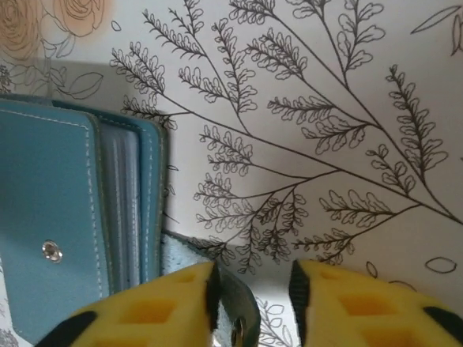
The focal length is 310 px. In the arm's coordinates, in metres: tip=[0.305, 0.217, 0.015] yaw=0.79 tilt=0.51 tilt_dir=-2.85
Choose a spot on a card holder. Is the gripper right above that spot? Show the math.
Card holder: pixel (83, 169)
Spot straight below the gripper: (265, 267)
Gap right in the image ≈ -0.049 m
Gap up in the image ≈ 0.033 m
Image right, in the arm's axes = (cos(yaw), sin(yaw)) = (cos(0.79), sin(0.79)) = (0.704, 0.710)
Image up, in the arm's axes = (-sin(yaw), cos(yaw)) = (-0.710, 0.704)
Move = gap right × image right + gap up × image up = -0.049 × (0.704, 0.710) + 0.033 × (-0.710, 0.704) = (-0.058, -0.012) m
Target = tip + move = (0.305, 0.217) + (-0.058, -0.012) = (0.247, 0.205) m
Distance to move = √((-0.058)² + (-0.012)²) = 0.059 m
Lined up (within 0.02 m)? 0.059 ≥ 0.02, so no
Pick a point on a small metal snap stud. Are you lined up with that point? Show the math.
Small metal snap stud: pixel (51, 251)
Spot straight below the gripper: (265, 267)
Gap right in the image ≈ -0.073 m
Gap up in the image ≈ 0.000 m
Image right, in the arm's axes = (cos(yaw), sin(yaw)) = (cos(0.79), sin(0.79)) = (0.704, 0.710)
Image up, in the arm's axes = (-sin(yaw), cos(yaw)) = (-0.710, 0.704)
Move = gap right × image right + gap up × image up = -0.073 × (0.704, 0.710) + 0.000 × (-0.710, 0.704) = (-0.051, -0.052) m
Target = tip + move = (0.305, 0.217) + (-0.051, -0.052) = (0.254, 0.165) m
Distance to move = √((-0.051)² + (-0.052)²) = 0.073 m
Lined up (within 0.02 m)? 0.073 ≥ 0.02, so no
